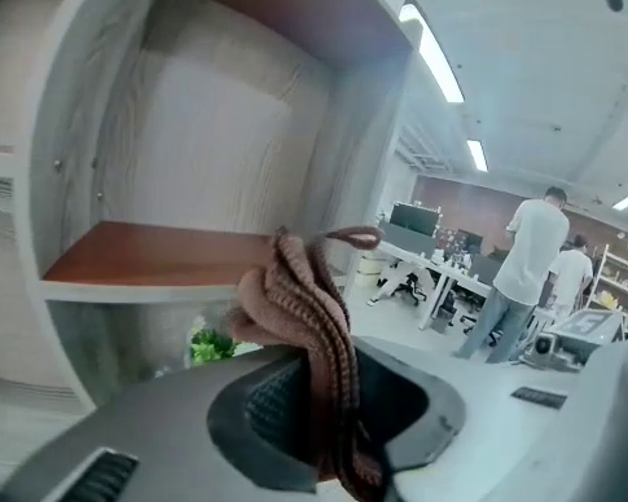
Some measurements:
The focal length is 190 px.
[INFO] camera range to the point at (470, 188): 3.2 m
[INFO] the point at (427, 197) distance from viewpoint: 3.9 m
[INFO] estimated 3D distance, the point at (427, 197) to the point at (470, 188): 1.0 m
[INFO] the point at (339, 108) distance to camera: 0.2 m
[INFO] the point at (399, 268) distance from viewpoint: 2.8 m
[INFO] proximity winner the point at (181, 96) vs the point at (365, 67): the point at (181, 96)
